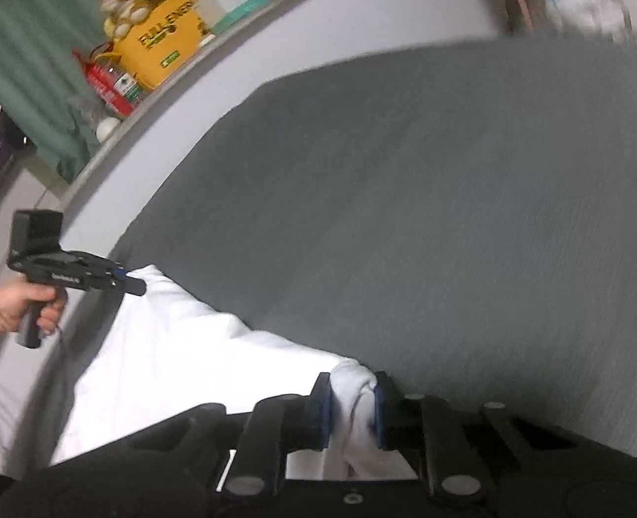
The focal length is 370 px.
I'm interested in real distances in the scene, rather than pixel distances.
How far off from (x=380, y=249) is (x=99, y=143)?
0.67 m

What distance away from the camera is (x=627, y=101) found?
164 mm

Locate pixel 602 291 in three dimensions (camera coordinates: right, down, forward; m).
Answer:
(0.120, 0.011, 0.121)

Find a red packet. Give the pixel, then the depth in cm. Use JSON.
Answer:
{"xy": [107, 89], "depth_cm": 91.4}

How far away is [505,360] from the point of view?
13.2cm

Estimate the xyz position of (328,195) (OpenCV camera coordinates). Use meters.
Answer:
(0.007, -0.049, 0.283)

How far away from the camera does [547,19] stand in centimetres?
81.7

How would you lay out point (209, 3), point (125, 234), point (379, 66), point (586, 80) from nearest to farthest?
point (586, 80)
point (379, 66)
point (125, 234)
point (209, 3)

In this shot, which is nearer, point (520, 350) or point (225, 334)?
point (520, 350)

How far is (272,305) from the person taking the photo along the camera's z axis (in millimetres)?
241

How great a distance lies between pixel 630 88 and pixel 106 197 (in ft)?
2.50

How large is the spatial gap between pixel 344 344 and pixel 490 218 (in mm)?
103

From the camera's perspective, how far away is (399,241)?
0.688ft

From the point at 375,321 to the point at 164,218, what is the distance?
1.447 ft

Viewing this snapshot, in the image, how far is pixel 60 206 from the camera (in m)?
0.55

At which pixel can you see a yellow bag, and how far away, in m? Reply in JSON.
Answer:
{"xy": [169, 34], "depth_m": 0.868}

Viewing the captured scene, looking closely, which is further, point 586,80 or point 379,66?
point 379,66

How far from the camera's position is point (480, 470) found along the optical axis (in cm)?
5.4

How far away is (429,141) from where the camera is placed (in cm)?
25.2
